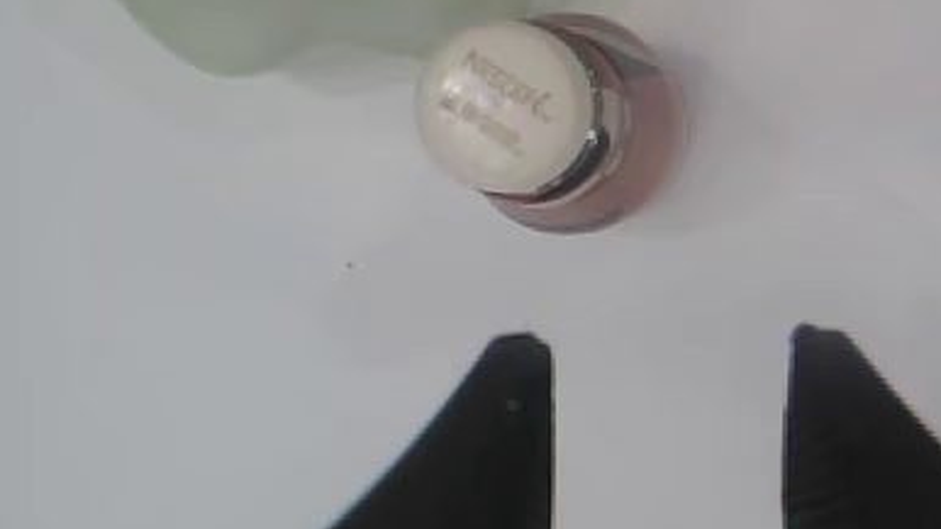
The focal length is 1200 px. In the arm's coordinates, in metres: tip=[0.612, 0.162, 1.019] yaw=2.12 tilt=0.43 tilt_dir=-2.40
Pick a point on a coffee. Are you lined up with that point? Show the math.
Coffee: pixel (527, 115)
Going straight down, the gripper lands at: (722, 249)
Error right in the image ≈ -0.032 m
Error up in the image ≈ 0.035 m
Image right, in the arm's axes = (cos(yaw), sin(yaw)) = (cos(2.12), sin(2.12)) = (-0.522, 0.853)
Image up, in the arm's axes = (-sin(yaw), cos(yaw)) = (-0.853, -0.522)
Move = error right × image right + error up × image up = -0.032 × (-0.522, 0.853) + 0.035 × (-0.853, -0.522) = (-0.013, -0.046) m
New position = tip + move = (0.612, 0.162) + (-0.013, -0.046) = (0.599, 0.116) m
Length of the move = √((-0.013)² + (-0.046)²) = 0.048 m
Lined up (within 0.02 m)? 0.048 ≥ 0.02, so no
